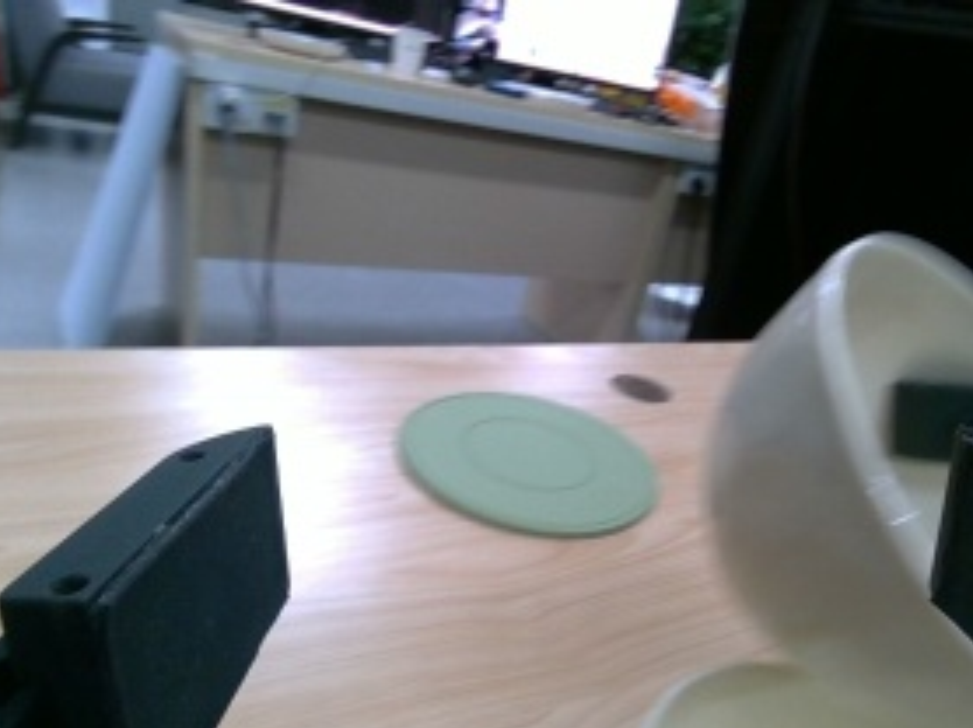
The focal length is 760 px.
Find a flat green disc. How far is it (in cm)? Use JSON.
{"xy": [530, 463], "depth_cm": 45.6}
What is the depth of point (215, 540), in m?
0.079
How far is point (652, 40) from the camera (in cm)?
203.6
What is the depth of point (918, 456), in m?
0.219
